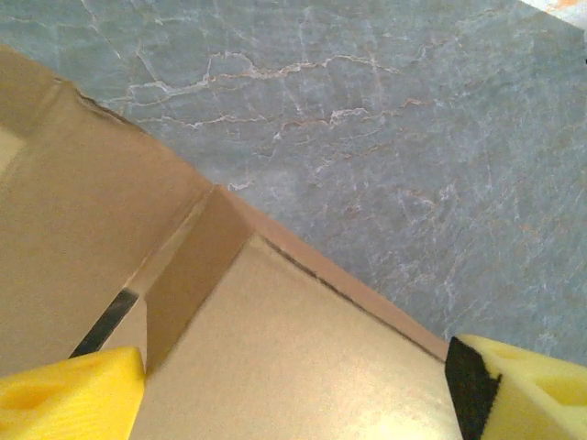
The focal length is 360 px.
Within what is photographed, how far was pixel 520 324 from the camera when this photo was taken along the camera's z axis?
393 millimetres

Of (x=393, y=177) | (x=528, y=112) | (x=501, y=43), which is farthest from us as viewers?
(x=528, y=112)

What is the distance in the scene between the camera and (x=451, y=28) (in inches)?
13.32

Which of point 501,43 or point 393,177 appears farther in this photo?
point 501,43

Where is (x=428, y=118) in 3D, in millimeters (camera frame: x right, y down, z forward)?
(123, -90, 317)

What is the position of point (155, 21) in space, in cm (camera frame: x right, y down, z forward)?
(-7.3, -10.9, 19.5)

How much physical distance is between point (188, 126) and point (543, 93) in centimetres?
44.7

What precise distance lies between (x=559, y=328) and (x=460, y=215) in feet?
0.805

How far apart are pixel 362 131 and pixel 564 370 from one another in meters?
0.226

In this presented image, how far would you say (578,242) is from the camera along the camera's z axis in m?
0.479

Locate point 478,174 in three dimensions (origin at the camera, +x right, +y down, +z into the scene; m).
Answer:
(0.188, -0.046, 0.356)

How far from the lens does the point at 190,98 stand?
20.4 centimetres

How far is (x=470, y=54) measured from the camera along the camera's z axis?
35.4 centimetres

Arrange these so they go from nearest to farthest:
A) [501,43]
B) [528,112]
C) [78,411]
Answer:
[78,411] < [501,43] < [528,112]

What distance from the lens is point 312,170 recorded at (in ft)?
0.814

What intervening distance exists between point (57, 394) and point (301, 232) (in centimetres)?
18.6

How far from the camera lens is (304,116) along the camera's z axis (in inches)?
9.68

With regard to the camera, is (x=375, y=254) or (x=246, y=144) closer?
(x=246, y=144)

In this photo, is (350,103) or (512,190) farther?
(512,190)

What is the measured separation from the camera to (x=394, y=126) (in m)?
0.293

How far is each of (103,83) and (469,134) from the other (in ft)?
1.043

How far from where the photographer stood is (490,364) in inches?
2.96

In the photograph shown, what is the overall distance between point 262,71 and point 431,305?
0.236m
